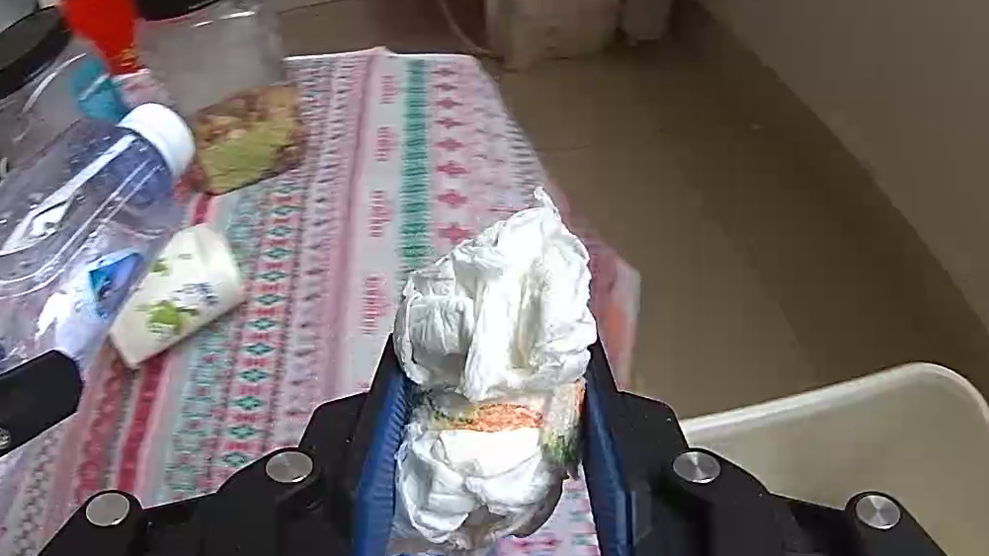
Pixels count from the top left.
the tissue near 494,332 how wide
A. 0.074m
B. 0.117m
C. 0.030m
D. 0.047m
C. 0.030m
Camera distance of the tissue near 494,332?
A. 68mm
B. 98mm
B. 98mm
